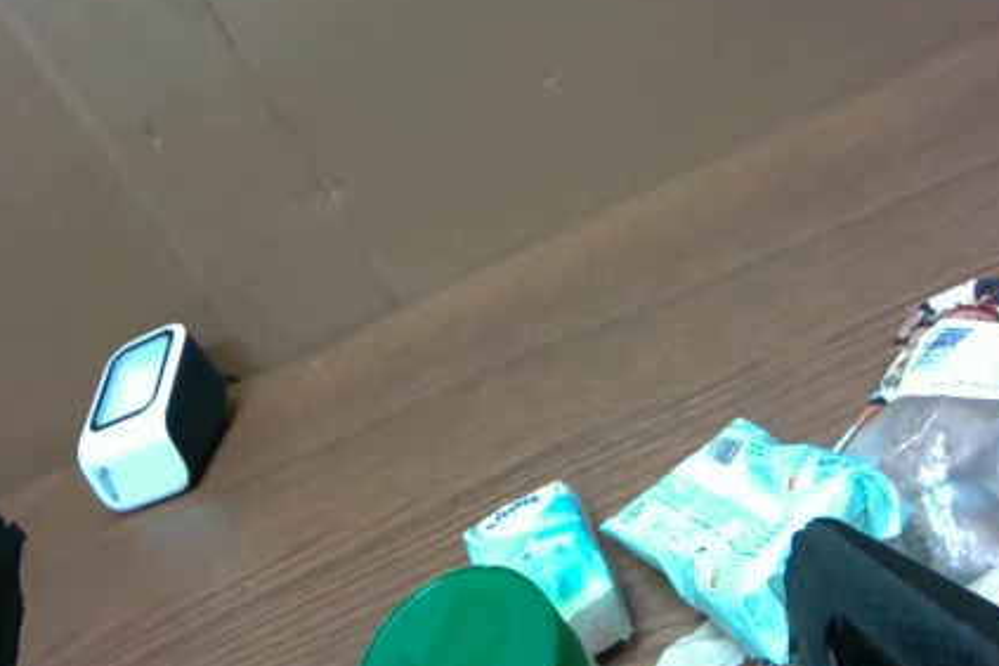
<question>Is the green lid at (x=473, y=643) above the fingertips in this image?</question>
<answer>No.</answer>
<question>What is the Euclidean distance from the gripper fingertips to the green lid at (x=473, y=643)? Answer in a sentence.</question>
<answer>Distance from the claw tips to the green lid at (x=473, y=643) is estimated at 5.6 in.</answer>
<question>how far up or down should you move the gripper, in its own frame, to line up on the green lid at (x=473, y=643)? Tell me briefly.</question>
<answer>It's 4.5 in down.</answer>
